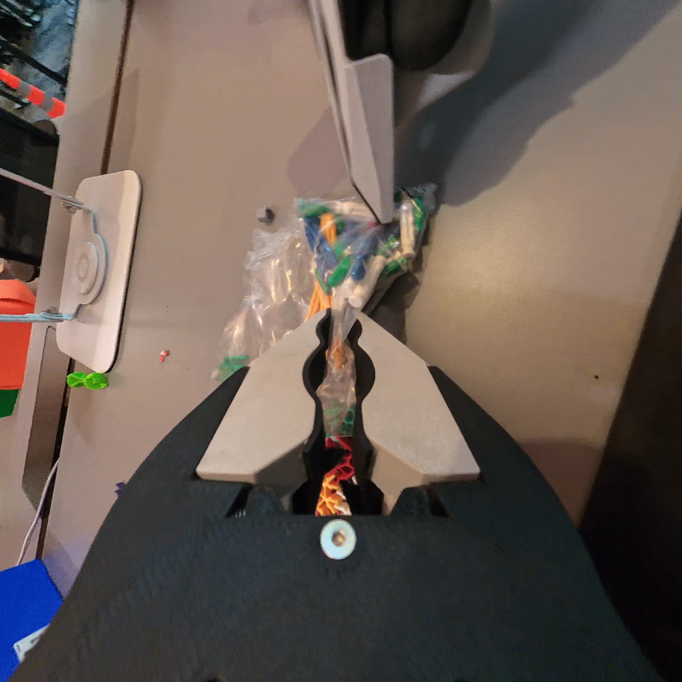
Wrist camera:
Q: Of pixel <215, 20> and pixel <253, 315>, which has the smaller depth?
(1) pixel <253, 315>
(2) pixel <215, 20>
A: (1) pixel <253, 315>
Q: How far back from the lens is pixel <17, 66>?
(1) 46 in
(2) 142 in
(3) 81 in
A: (2) 142 in
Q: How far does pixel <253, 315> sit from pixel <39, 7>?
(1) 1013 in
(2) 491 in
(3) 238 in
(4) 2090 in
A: (3) 238 in
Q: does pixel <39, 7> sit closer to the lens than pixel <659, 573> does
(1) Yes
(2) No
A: (2) No
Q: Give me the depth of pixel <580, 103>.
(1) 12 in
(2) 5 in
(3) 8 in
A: (2) 5 in
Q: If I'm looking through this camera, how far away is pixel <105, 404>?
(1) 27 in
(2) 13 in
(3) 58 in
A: (2) 13 in
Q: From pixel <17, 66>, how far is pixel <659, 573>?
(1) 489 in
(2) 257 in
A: (2) 257 in
